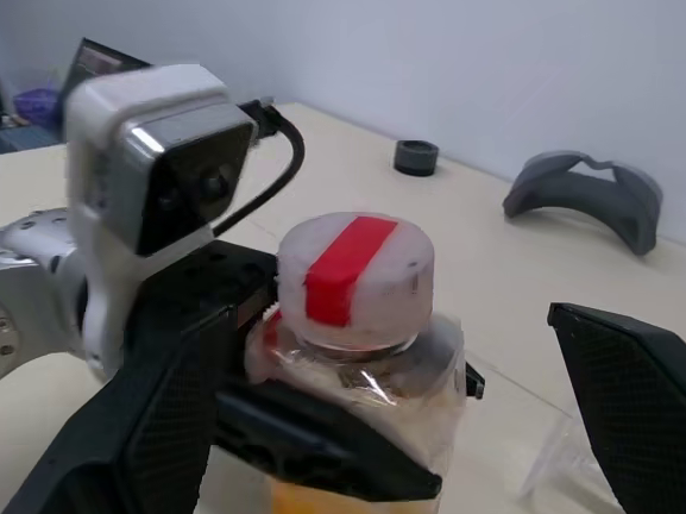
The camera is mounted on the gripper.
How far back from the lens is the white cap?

11.0 cm

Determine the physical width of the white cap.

3.9 cm

